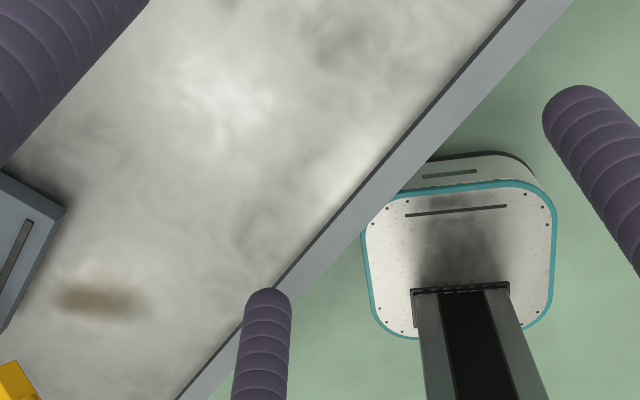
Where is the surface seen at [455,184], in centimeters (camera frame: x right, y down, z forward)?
(33.5, -3.8, 120.4)

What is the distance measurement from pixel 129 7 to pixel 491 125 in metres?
1.395

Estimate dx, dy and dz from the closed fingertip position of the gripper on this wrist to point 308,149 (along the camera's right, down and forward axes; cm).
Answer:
(-1.3, -3.5, 34.3)

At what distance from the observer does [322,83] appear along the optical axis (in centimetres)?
45.1

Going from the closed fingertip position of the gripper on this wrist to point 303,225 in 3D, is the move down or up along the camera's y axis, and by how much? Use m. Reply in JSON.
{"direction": "down", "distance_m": 0.042}

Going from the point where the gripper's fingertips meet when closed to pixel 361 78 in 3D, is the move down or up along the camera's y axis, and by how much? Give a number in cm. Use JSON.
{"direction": "up", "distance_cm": 9.6}

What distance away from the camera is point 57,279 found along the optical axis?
1.952 ft

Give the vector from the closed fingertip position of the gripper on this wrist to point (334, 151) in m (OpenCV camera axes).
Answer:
(0.013, -0.033, 0.342)

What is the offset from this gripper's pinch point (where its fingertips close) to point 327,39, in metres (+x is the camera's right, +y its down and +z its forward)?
(0.006, -0.128, 0.291)

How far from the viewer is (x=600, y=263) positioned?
1.558 meters

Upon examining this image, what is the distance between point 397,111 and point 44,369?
59.8 centimetres

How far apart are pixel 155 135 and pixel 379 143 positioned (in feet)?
0.738

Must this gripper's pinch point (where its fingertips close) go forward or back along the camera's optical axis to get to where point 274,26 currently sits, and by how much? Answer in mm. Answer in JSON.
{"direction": "forward", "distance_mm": 290}

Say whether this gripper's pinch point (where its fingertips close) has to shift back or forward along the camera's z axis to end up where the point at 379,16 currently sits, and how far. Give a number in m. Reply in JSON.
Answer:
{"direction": "forward", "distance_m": 0.278}

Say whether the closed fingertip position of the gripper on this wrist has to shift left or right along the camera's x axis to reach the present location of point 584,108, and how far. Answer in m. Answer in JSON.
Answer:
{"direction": "right", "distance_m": 0.060}

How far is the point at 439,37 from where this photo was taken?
423 mm

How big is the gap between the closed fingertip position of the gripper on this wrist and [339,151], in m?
0.344

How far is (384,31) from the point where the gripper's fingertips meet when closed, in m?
0.318

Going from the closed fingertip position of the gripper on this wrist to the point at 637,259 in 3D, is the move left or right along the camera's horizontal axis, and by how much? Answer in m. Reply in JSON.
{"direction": "right", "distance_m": 0.056}

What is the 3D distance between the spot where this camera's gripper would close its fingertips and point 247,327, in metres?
0.065
